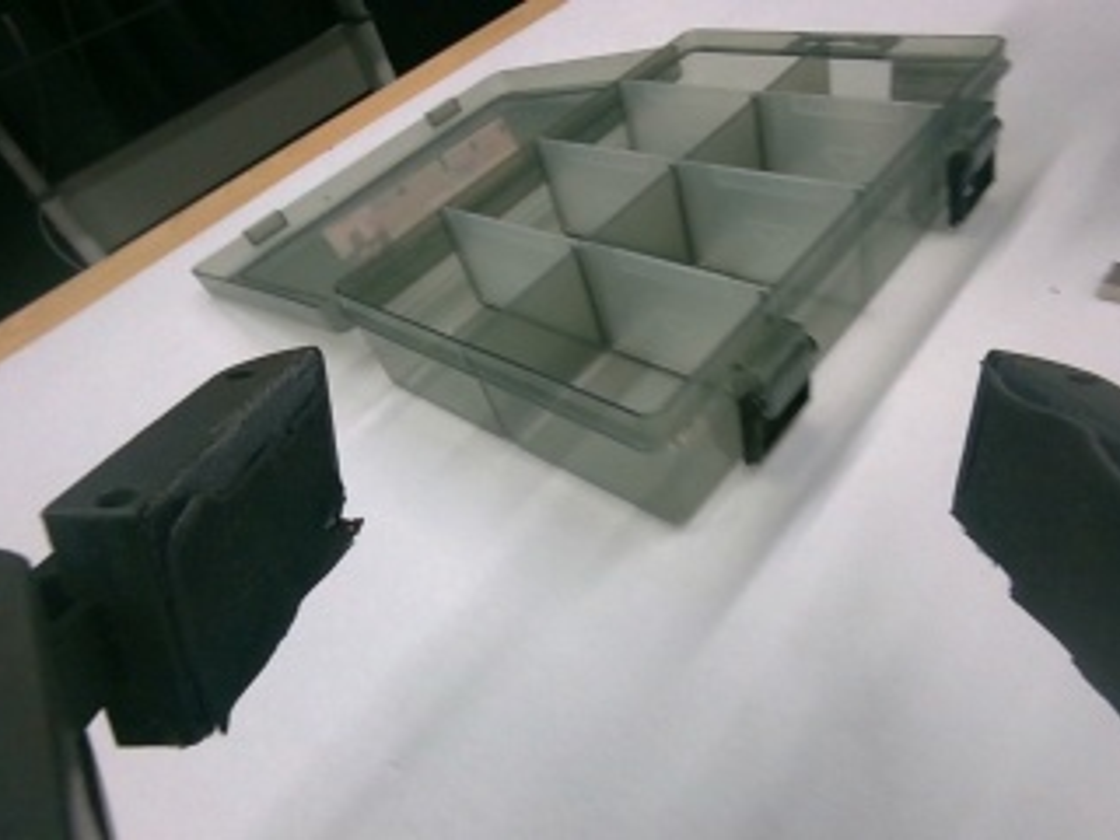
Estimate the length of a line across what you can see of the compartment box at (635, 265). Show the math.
Real span ~ 21.2 cm
Edge pixels: (429, 397), (993, 38)
Span in the image = sqrt((993 - 429)**2 + (397 - 38)**2) = 669 px
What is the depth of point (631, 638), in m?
0.175
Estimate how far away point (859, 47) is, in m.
0.269
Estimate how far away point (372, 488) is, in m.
0.231
